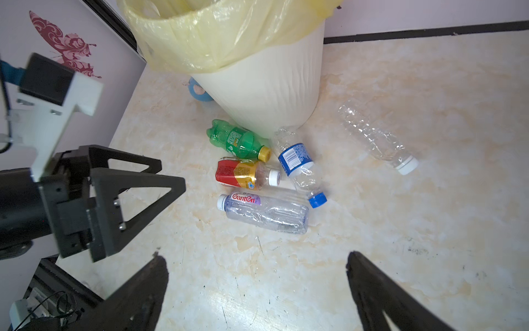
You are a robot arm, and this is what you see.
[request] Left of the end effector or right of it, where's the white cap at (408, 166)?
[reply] right
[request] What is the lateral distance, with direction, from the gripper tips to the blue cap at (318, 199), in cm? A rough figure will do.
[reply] right 11 centimetres
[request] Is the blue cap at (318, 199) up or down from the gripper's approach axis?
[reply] down
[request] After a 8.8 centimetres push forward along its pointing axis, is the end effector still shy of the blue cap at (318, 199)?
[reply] yes
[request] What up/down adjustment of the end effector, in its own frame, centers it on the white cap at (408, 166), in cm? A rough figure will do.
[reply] down 6 centimetres
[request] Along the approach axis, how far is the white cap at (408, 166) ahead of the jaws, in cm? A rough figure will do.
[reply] ~21 centimetres
